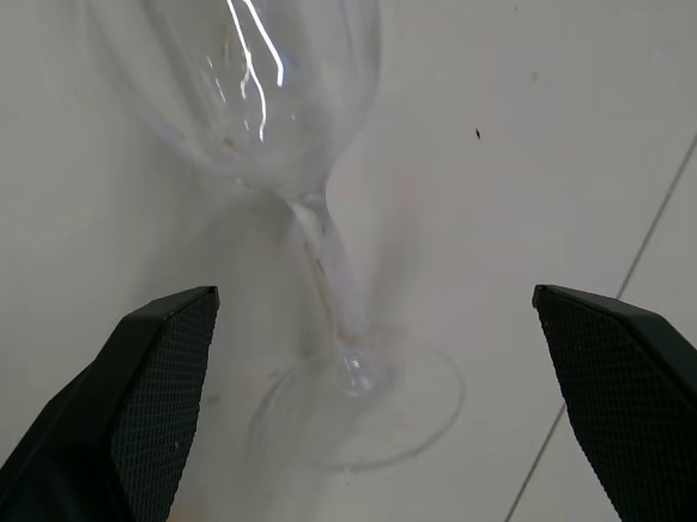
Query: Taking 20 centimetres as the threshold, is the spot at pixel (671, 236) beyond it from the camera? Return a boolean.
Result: true
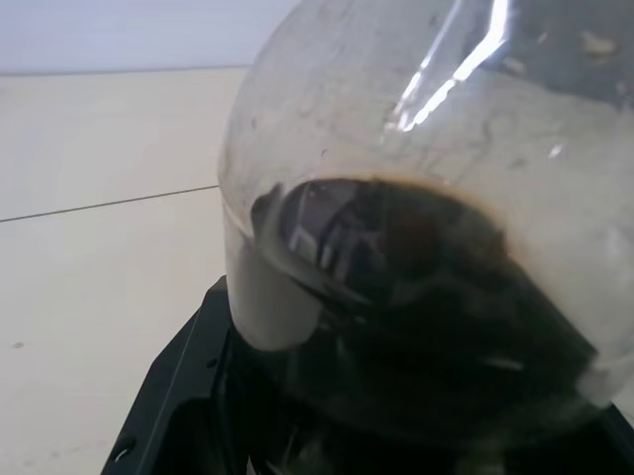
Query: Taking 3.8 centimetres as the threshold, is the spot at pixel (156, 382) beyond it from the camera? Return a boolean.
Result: true
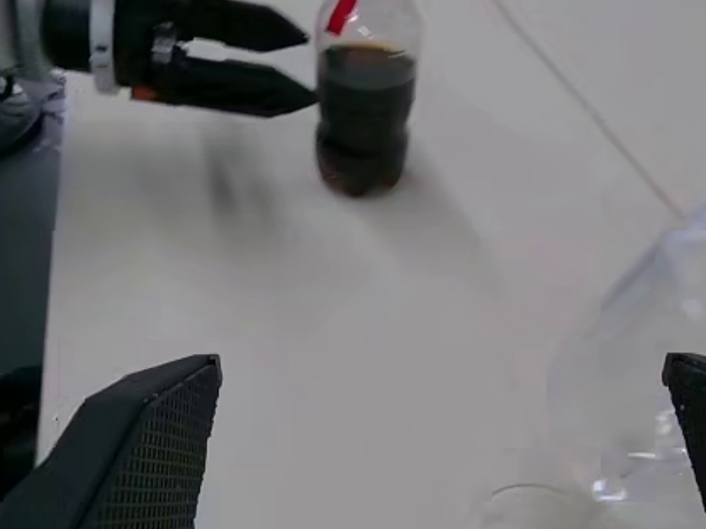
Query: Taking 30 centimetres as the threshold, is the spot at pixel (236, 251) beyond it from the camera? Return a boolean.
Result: true
